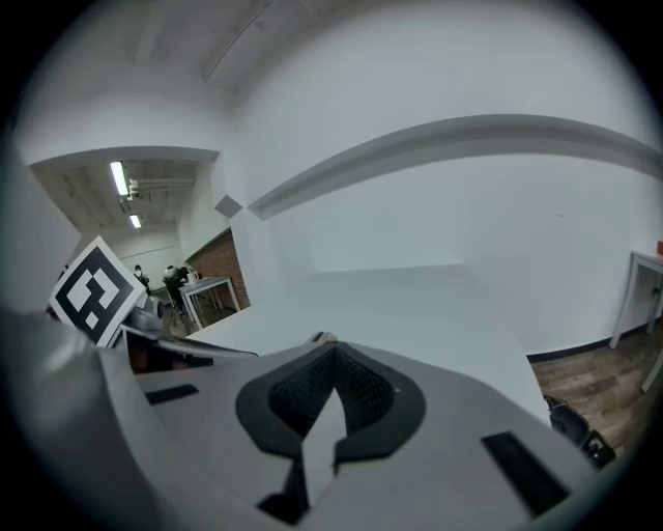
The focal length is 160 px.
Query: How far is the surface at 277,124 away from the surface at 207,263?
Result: 3.51 metres.
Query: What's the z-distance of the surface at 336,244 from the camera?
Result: 1.17 metres.
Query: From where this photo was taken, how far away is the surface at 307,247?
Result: 1.33 metres.
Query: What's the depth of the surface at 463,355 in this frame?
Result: 0.23 metres.
